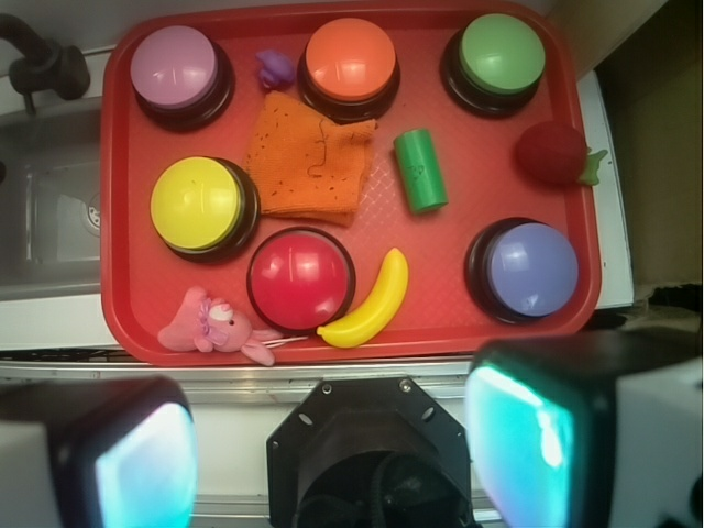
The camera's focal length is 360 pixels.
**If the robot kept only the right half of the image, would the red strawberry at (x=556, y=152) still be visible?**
yes

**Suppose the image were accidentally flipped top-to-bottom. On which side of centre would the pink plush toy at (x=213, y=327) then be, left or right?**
left

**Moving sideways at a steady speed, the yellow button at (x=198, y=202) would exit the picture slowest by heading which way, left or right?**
right

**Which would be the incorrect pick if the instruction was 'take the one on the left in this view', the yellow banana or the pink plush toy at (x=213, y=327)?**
the yellow banana

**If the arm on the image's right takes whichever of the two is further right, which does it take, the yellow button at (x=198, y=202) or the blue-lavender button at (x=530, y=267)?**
the blue-lavender button

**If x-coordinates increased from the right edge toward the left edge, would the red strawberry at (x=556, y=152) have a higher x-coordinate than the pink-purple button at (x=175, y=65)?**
no

